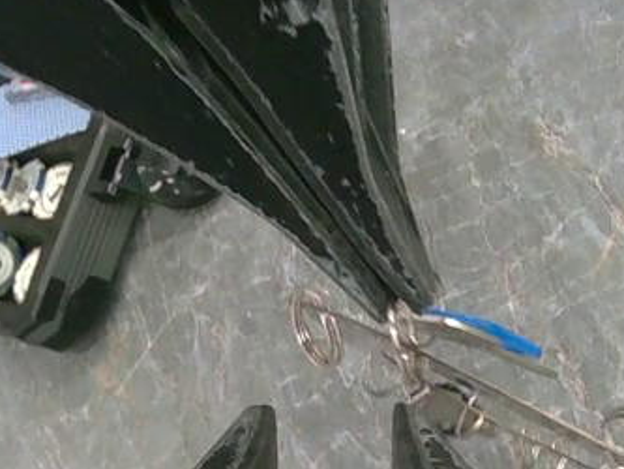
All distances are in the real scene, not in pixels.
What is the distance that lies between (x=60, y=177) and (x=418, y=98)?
21.6 centimetres

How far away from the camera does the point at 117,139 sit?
47.3cm

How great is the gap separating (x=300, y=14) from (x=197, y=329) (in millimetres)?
360

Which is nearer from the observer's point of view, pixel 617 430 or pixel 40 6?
pixel 40 6

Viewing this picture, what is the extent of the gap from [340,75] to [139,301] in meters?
0.386

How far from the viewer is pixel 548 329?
359 millimetres

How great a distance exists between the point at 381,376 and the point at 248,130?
0.915ft

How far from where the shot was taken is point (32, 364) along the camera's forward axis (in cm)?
51.3

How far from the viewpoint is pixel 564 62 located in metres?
0.408

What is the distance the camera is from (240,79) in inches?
4.73

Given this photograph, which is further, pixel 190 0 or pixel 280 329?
pixel 280 329

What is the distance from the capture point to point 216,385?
1.435 ft

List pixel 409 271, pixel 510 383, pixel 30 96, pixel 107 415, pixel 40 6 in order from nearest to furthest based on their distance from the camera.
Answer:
pixel 40 6 → pixel 409 271 → pixel 510 383 → pixel 107 415 → pixel 30 96

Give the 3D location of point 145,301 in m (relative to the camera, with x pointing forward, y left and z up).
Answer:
(0.486, 0.099, -0.040)

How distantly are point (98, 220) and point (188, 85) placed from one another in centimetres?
36.8

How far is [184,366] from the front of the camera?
1.487 feet

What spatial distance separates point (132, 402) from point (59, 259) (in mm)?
90

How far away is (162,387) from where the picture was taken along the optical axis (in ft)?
1.491

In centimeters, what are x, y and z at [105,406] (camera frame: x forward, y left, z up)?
(47.1, 12.0, -10.1)

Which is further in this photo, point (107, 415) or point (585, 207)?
point (107, 415)

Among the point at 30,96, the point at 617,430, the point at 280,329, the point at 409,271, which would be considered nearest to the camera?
the point at 409,271

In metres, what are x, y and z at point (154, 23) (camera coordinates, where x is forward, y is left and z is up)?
(0.114, 0.021, 0.028)

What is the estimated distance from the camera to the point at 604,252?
0.360 metres
